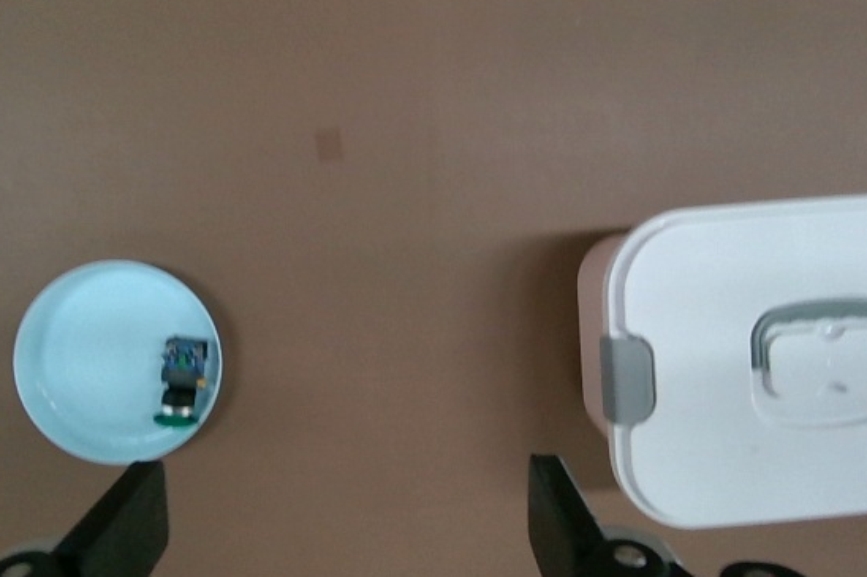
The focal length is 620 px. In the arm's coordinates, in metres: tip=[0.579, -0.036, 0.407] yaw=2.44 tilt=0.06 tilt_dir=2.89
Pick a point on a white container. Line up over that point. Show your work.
White container: pixel (738, 367)
Spot straight below the gripper: (356, 274)
Offset right in the image: about 0.283 m
Offset up in the image: about -0.061 m
Image right, in the arm's axes = (cos(yaw), sin(yaw)) = (cos(2.44), sin(2.44)) = (-0.764, 0.645)
Image up, in the arm's axes = (-sin(yaw), cos(yaw)) = (-0.645, -0.764)
Move = offset right * image right + offset up * image up = 0.283 * (-0.764, 0.645) + (-0.061) * (-0.645, -0.764) = (-0.177, 0.229) m
New position = tip + move = (0.579, -0.036) + (-0.177, 0.229) = (0.402, 0.193) m
Distance to move = sqrt((-0.177)^2 + 0.229^2) = 0.289 m
Lined up before the move (within 0.02 m)? 0.289 >= 0.02, so no
